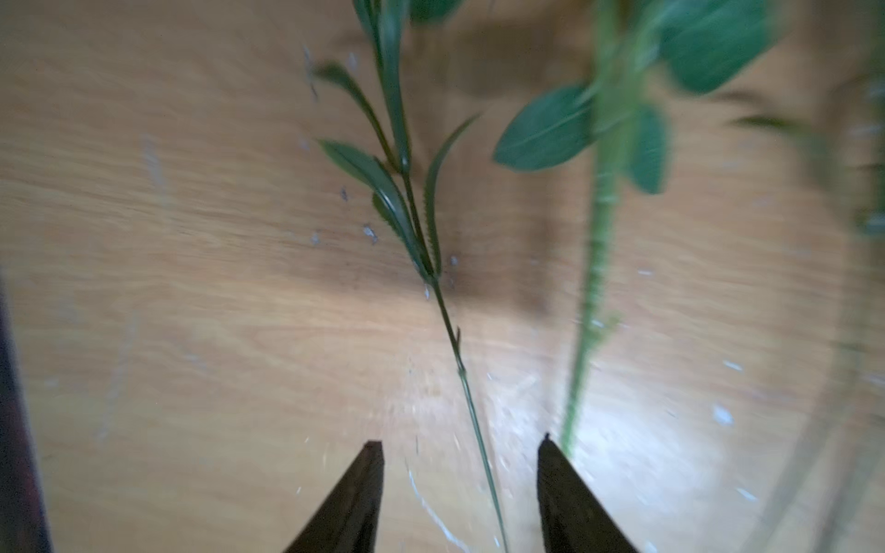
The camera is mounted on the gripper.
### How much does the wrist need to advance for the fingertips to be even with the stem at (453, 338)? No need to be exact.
0.05 metres.

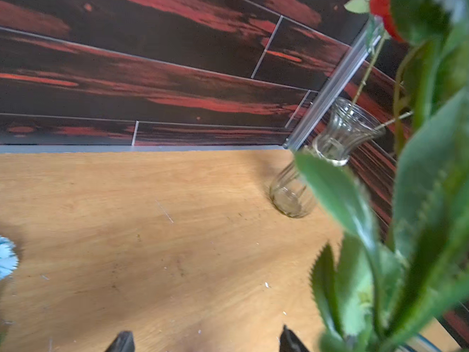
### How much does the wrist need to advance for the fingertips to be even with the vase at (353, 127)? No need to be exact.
0.35 metres.

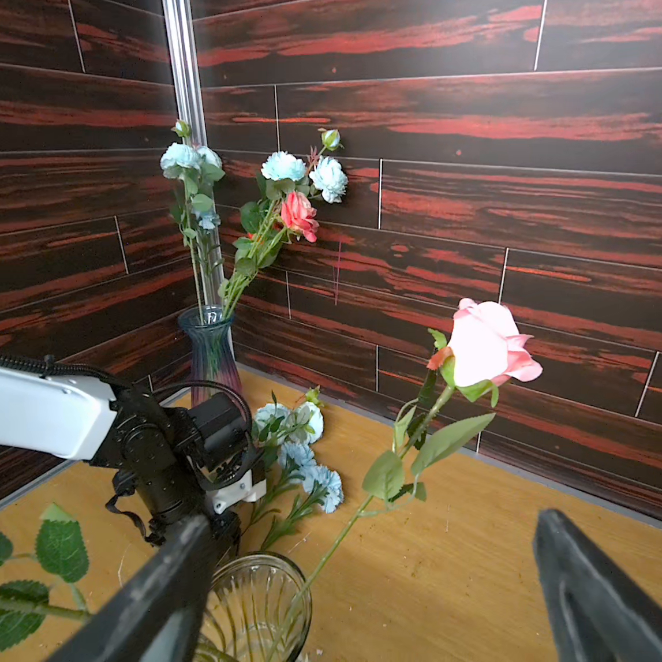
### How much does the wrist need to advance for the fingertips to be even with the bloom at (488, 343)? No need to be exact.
0.16 metres.

